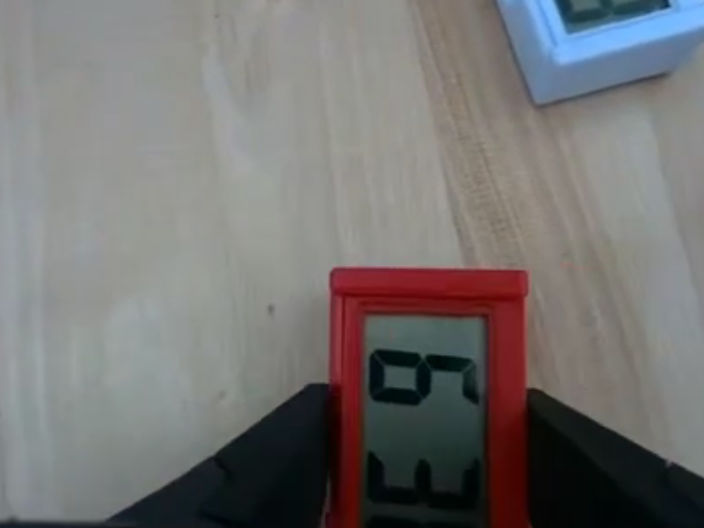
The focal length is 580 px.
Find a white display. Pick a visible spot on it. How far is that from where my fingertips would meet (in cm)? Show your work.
Where the fingertips would meet: pixel (419, 412), depth ≈ 11.0 cm
White display: pixel (600, 36), depth ≈ 10.8 cm
Forward = object depth − fingertip depth = 10.8 − 11.0 = -0.2 cm
Right of the fingertips ≈ 3.4 cm
Down from the fingertips ≈ -7.1 cm
Distance = √(forward² + right² + down²) = √((-0.2)² + 3.4² + (-7.1)²) = 7.9 cm
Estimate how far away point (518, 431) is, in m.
0.095
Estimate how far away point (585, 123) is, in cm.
11.5
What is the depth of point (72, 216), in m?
0.109
